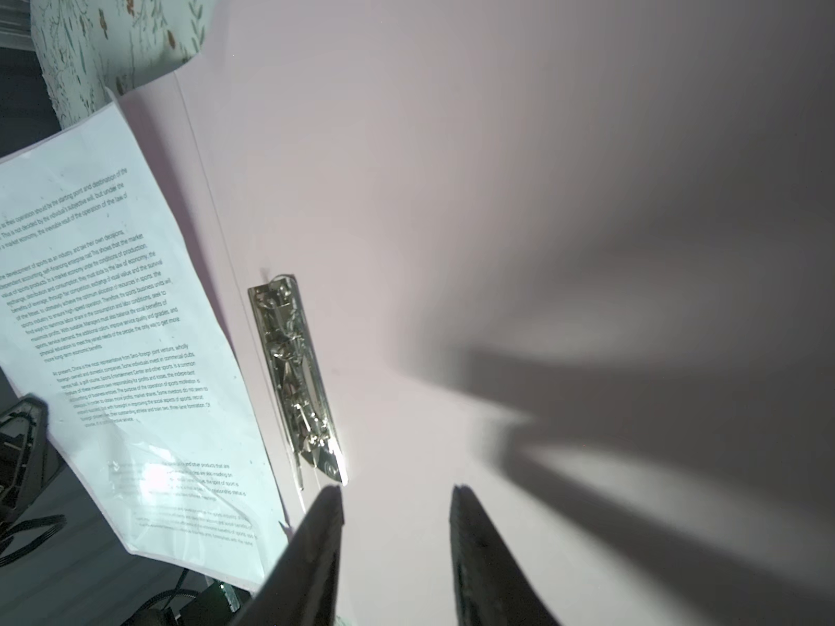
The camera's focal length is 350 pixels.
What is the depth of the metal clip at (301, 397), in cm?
17.6
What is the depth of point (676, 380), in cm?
7.1
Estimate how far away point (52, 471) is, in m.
0.287
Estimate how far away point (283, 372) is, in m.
0.177
